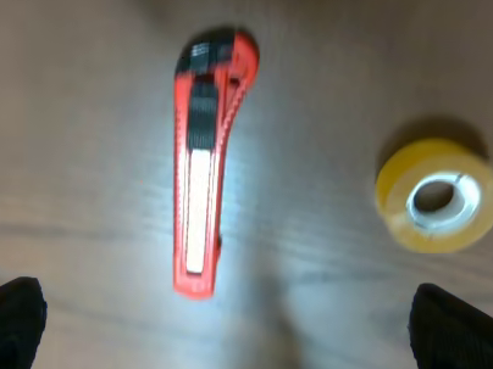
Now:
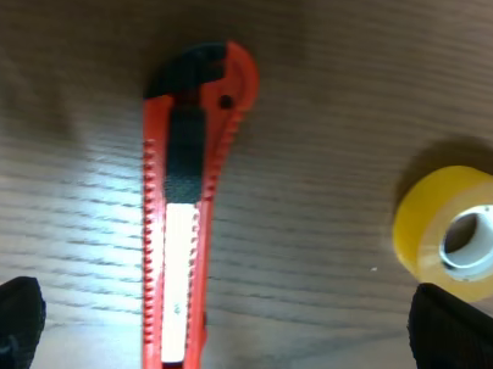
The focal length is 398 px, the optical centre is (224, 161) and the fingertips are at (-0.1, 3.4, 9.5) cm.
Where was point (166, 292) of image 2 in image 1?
[190, 219]
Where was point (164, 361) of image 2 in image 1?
[188, 269]
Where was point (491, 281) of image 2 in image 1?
[454, 240]
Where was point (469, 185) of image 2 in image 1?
[434, 155]
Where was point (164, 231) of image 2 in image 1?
[188, 174]
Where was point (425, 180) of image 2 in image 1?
[403, 150]
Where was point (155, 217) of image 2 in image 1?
[182, 164]
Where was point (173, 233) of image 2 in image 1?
[195, 175]
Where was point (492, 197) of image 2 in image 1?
[457, 167]
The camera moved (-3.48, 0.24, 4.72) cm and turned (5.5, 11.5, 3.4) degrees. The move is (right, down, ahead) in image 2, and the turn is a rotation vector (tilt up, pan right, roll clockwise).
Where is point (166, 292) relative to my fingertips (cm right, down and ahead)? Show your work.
In image 1: (190, 219)
Lens distortion: small
Without the rotation = (190, 219) rotated by (-5.5, -11.5, -3.4) degrees = (110, 266)
Disparity in x = 110 − 166 = -56 px
Pixels from centre = 110 − 224 = -114 px
Depth = (focal length × move right − pixels from centre × move ahead) / disparity = (398 × (-3.48) − (-114) × 4.72) / (-56) = (-1385.04 − (-538.08)) / (-56) = -846.96 / (-56) = 15.1 cm
Right of the camera = (x − centre x) × depth / focal length = (166 − 224) × 15.1 / 398 = -2.2 cm
Down from the camera = (y − centre y) × depth / focal length = (292 − 161) × 15.1 / 398 = 5.0 cm
Offset = (right, down, depth) − fingertips = (-2.2, 5.0, 15.1) − (-0.1, 3.4, 9.5) = (-2.1, 1.6, 5.6) cm
If I closed now, would that point be between the fingertips? no
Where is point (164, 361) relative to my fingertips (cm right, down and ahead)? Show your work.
In image 1: (188, 269)
Lens distortion: small
Without the rotation = (188, 269) rotated by (-5.5, -11.5, -3.4) degrees = (111, 321)
Disparity in x = 111 − 164 = -53 px
Pixels from centre = 111 − 224 = -113 px
Depth = (focal length × move right − pixels from centre × move ahead) / disparity = (398 × (-3.48) − (-113) × 4.72) / (-53) = (-1385.04 − (-533.36)) / (-53) = -851.68 / (-53) = 16.1 cm
Right of the camera = (x − centre x) × depth / focal length = (164 − 224) × 16.1 / 398 = -2.4 cm
Down from the camera = (y − centre y) × depth / focal length = (361 − 161) × 16.1 / 398 = 8.1 cm
Offset = (right, down, depth) − fingertips = (-2.4, 8.1, 16.1) − (-0.1, 3.4, 9.5) = (-2.3, 4.7, 6.6) cm
If I closed now, would that point be between the fingertips? no
